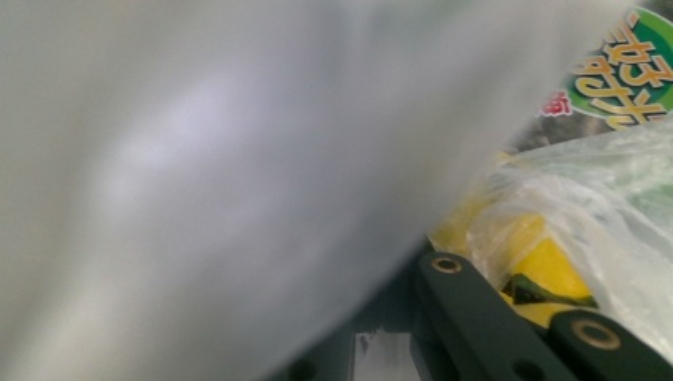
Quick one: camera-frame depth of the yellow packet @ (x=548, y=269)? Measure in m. The depth is 0.084 meters.
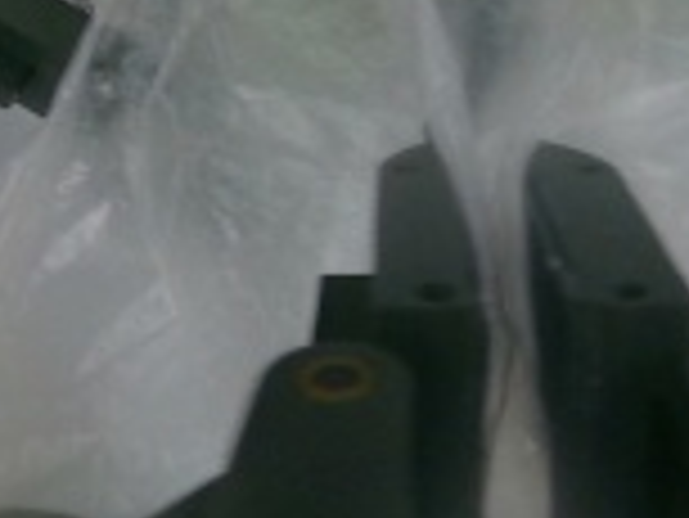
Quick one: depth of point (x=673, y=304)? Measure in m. The depth is 0.077 meters.
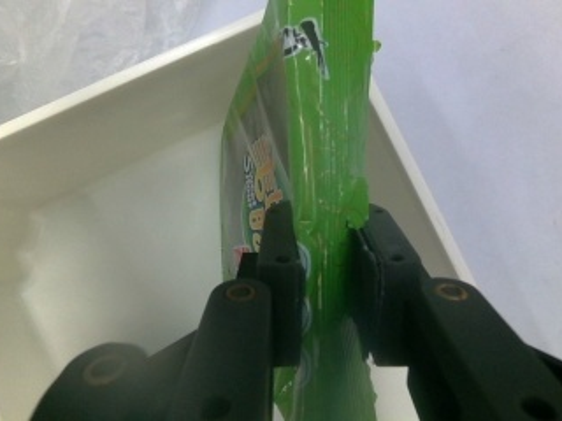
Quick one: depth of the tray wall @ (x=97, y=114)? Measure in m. The depth is 0.143 meters.
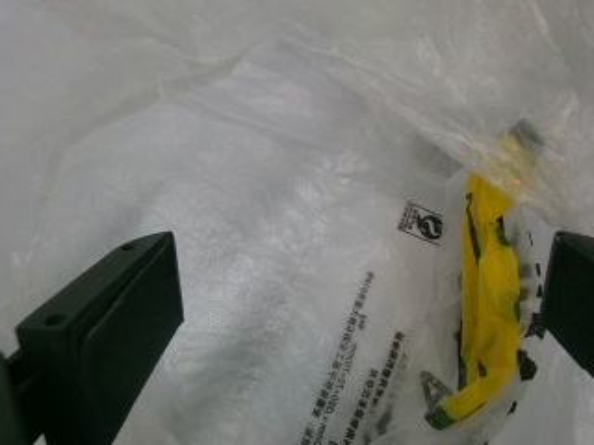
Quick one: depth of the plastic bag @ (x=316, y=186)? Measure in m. The depth is 0.190 meters.
